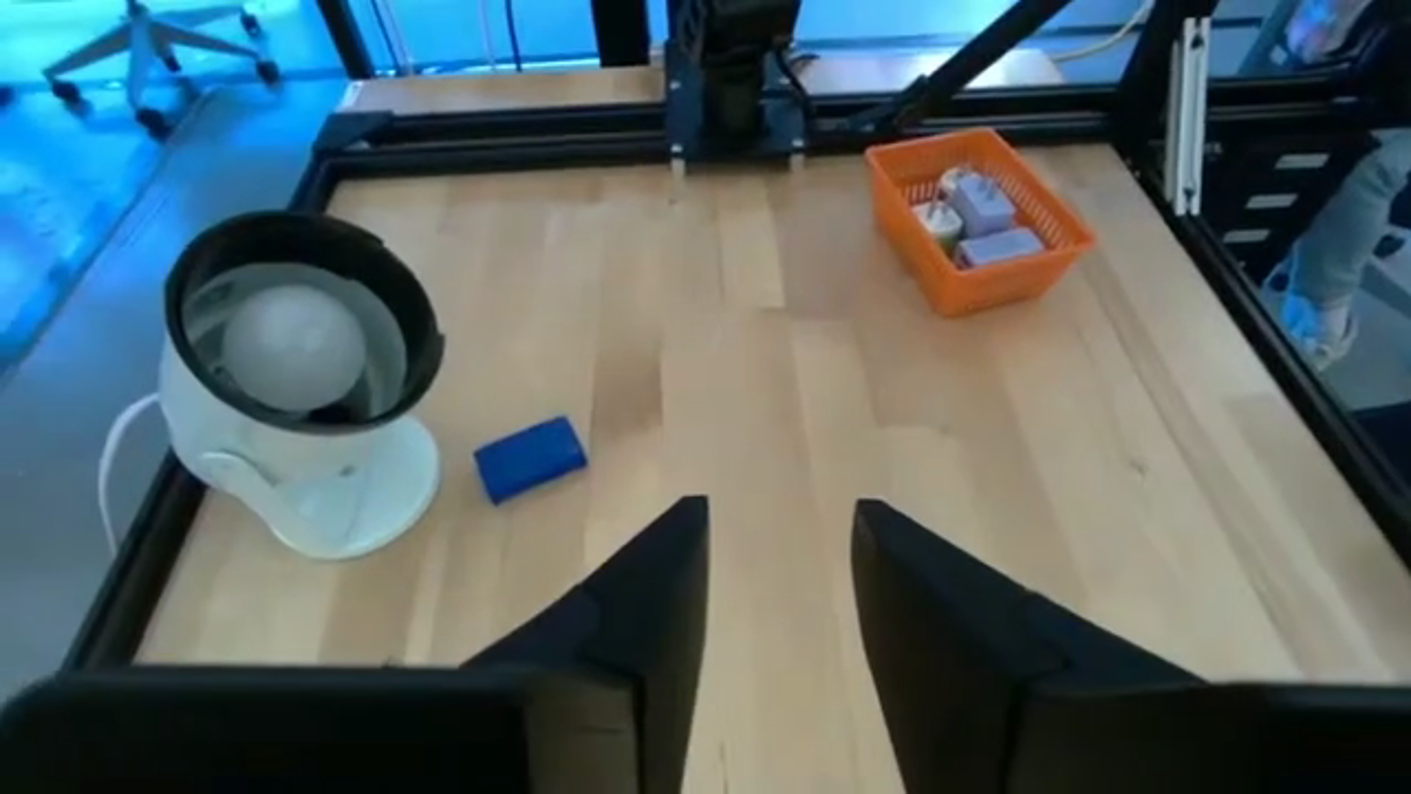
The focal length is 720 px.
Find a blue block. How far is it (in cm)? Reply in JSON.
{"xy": [532, 455], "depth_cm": 44.3}
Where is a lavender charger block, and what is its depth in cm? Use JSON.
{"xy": [982, 206], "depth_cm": 52.2}
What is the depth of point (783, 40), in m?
0.576
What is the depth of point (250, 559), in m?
0.417
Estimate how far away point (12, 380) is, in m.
1.618
